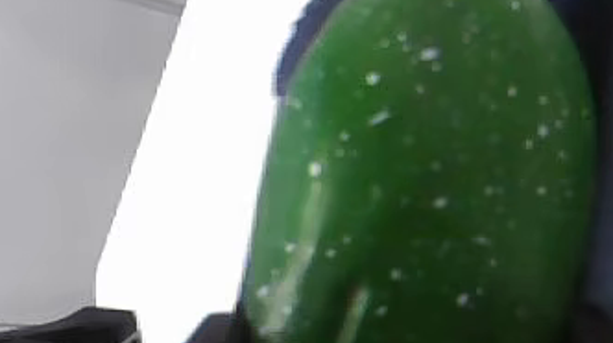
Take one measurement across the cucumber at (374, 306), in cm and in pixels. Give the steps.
Real span ≈ 3.8 cm
Edges: (242, 290), (562, 329)
Span in pixels = √((562 − 242)² + (329 − 290)²) = 322 px
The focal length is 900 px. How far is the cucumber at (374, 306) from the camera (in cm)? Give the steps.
Depth = focal length × real span ÷ span in pixels = 900 × 3.8 ÷ 322 = 10.6 cm
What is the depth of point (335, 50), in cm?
10.3
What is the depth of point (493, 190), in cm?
9.8
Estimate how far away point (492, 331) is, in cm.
9.9
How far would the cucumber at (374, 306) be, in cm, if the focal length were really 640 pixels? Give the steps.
Depth = focal length × real span ÷ span in pixels = 640 × 3.8 ÷ 322 = 7.6 cm
